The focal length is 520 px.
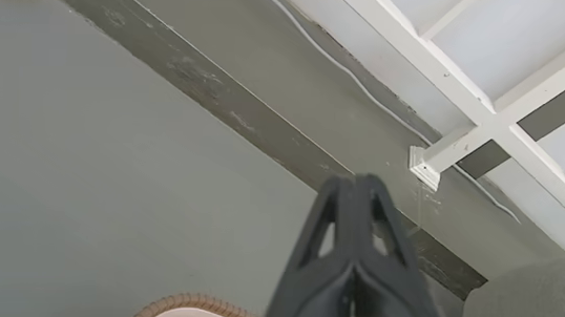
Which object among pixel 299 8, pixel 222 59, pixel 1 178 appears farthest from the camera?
pixel 299 8

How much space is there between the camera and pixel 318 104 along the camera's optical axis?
0.823 meters

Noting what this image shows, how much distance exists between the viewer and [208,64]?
0.712 meters

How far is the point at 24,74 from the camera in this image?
1.965 feet

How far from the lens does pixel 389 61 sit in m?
1.021

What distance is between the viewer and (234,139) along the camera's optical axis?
75.6 cm

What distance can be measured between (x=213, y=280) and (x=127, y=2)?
368mm

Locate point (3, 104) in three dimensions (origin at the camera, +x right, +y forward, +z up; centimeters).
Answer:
(-29.0, 56.2, 5.7)

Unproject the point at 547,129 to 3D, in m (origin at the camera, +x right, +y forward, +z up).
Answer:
(0.542, 1.012, 0.060)

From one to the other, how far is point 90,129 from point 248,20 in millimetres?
329

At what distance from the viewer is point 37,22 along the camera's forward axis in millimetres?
648

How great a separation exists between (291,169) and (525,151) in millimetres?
400

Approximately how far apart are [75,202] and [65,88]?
0.488 feet

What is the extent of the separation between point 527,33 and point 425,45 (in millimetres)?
324

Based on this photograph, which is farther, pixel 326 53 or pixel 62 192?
pixel 326 53

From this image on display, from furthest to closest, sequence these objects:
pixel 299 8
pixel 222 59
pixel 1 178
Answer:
pixel 299 8 > pixel 222 59 > pixel 1 178

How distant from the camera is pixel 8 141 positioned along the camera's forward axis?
544mm

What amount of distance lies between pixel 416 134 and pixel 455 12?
0.312 meters

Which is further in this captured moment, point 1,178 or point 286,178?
point 286,178

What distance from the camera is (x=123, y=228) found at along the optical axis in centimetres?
57.0

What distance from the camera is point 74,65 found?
64.7 cm

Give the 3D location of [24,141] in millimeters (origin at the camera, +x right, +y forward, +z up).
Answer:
(-264, 554, 18)
